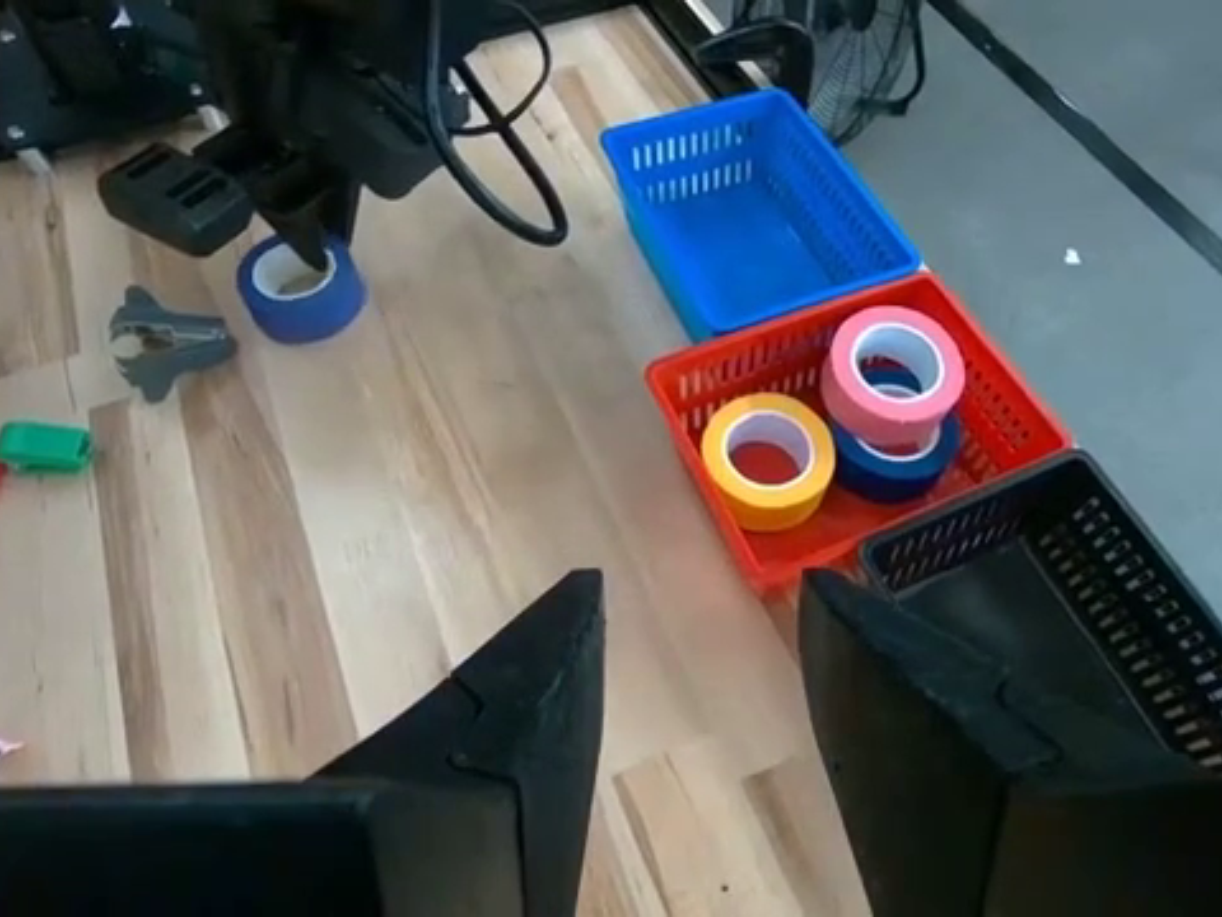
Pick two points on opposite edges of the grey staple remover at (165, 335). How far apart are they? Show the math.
Actual size: about 5.2 cm
Edges: (135, 286), (187, 371)
Size in the image = sqrt((187 - 135)^2 + (371 - 286)^2) = 100 px
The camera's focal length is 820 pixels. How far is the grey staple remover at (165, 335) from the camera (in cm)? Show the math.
Depth = focal length * actual size / size in the image = 820 * 5.2 / 100 = 42.6 cm
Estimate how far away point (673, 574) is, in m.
0.375
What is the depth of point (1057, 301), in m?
1.602
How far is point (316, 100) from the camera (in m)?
0.346
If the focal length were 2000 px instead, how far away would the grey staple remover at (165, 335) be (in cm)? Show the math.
Depth = focal length * actual size / size in the image = 2000 * 5.2 / 100 = 104.0 cm
